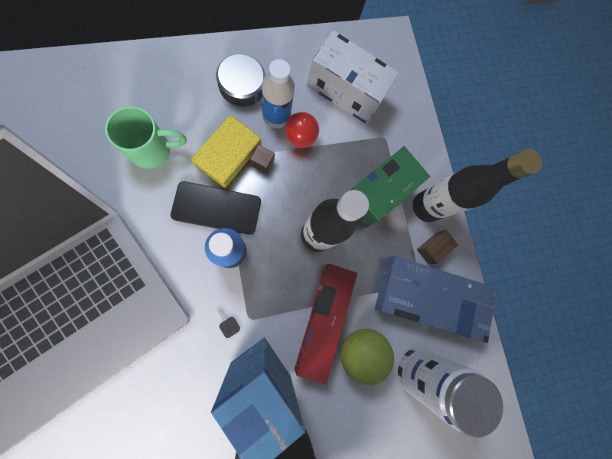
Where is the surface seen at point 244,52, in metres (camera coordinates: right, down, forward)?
(-0.116, -0.333, 0.585)

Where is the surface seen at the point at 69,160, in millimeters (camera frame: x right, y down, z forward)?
(-391, -114, 513)

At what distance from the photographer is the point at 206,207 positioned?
521 millimetres

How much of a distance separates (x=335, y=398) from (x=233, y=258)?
292mm

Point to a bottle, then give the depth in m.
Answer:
[278,94], 0.472 m

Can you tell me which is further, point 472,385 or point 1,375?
point 1,375

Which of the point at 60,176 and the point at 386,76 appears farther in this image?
the point at 386,76

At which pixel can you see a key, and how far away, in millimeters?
[228,325], 503 millimeters

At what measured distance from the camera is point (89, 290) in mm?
475

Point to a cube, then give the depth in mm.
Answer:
(262, 159), 523 mm

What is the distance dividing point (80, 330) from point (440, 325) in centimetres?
56.2

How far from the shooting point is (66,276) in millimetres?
474

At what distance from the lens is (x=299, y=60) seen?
597 millimetres

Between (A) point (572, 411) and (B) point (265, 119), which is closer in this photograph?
(B) point (265, 119)

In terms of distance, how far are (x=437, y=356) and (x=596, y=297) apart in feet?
4.561

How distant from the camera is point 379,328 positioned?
538 millimetres

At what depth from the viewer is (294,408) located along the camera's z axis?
347mm

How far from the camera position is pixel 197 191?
0.523 meters

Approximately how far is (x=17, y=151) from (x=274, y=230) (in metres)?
0.341

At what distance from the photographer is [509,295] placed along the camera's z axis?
1.305 metres

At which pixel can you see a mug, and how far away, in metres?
(136, 133), 0.529 metres
